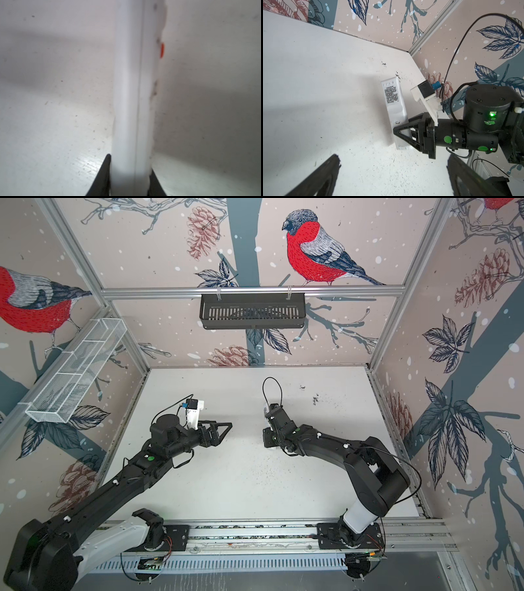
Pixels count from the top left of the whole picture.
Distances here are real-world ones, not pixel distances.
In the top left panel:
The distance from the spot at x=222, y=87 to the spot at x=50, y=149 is 10.5 inches.
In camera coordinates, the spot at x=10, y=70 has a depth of 8.7 inches.
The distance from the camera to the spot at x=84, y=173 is 6.4 inches.
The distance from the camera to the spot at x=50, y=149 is 7.0 inches.
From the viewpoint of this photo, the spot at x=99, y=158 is 6.3 inches away.
